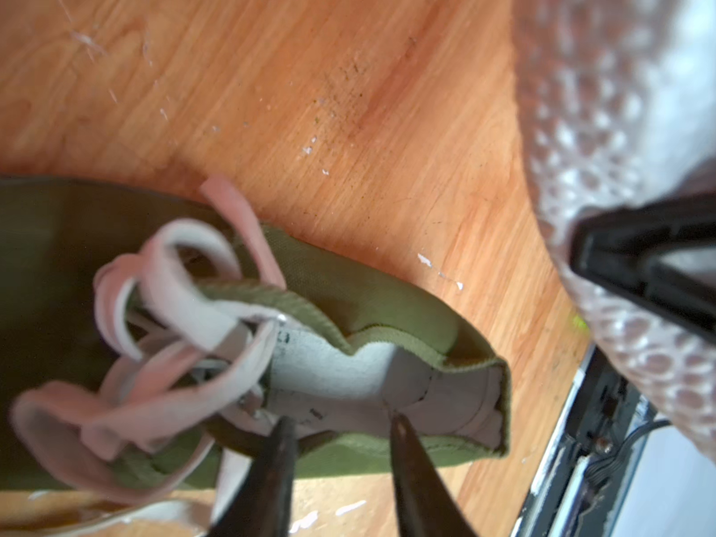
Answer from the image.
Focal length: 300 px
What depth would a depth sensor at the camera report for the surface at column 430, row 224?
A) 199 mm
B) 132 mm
A) 199 mm

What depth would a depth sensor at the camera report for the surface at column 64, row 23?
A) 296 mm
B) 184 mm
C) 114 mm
C) 114 mm

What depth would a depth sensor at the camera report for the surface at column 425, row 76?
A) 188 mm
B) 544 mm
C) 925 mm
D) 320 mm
A) 188 mm

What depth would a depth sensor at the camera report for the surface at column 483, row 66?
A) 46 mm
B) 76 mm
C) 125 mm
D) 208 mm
D) 208 mm

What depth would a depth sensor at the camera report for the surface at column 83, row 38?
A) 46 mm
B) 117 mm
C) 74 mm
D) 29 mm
B) 117 mm

